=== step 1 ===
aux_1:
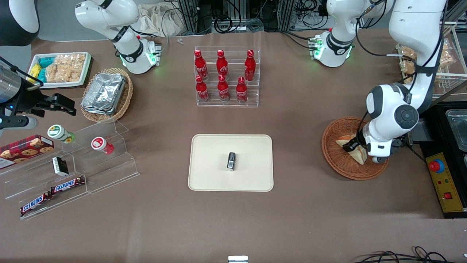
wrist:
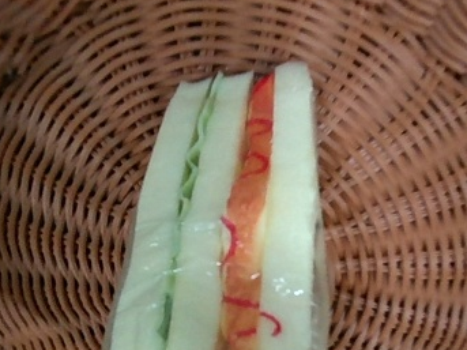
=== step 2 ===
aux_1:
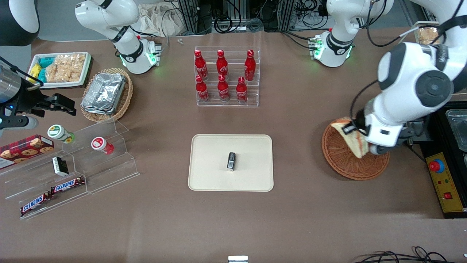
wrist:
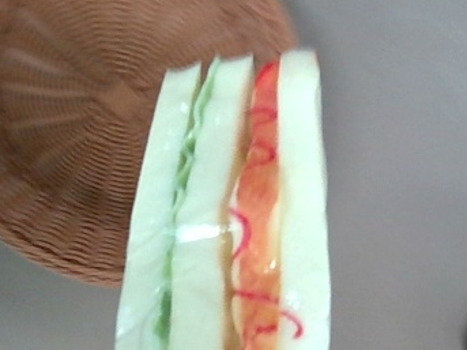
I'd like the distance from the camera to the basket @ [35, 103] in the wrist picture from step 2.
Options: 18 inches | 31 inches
18 inches
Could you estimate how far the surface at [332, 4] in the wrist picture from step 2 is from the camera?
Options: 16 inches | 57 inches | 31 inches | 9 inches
16 inches
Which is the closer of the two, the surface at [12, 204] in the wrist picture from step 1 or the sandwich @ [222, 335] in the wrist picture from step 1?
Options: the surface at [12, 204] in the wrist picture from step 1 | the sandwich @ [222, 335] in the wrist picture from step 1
the sandwich @ [222, 335] in the wrist picture from step 1
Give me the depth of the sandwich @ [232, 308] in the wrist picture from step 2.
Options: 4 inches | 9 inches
4 inches
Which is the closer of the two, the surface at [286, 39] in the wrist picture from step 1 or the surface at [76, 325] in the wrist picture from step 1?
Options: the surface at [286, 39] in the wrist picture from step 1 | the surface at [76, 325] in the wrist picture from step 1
the surface at [286, 39] in the wrist picture from step 1
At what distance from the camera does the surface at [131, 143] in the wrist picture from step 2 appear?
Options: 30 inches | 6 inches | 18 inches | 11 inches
18 inches
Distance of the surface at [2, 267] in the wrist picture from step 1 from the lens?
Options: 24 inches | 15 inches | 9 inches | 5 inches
9 inches
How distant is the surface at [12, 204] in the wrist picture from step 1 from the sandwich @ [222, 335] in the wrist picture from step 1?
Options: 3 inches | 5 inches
5 inches
